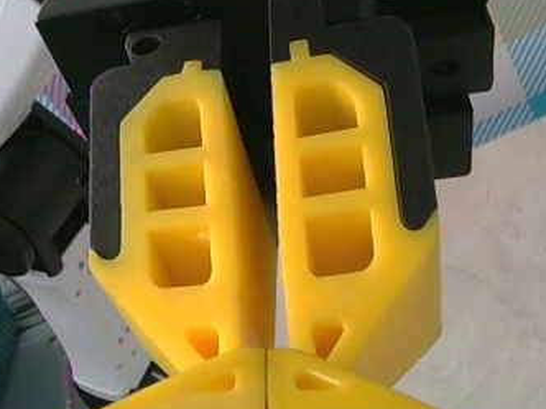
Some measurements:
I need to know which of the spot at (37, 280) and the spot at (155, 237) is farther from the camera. The spot at (37, 280)
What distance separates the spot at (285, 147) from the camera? 10.9 centimeters
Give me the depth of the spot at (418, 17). 14.4 centimeters
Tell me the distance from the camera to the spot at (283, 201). 10.6 centimeters
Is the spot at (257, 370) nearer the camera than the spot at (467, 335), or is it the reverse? The spot at (257, 370)
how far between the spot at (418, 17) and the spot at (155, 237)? 7.9 centimeters
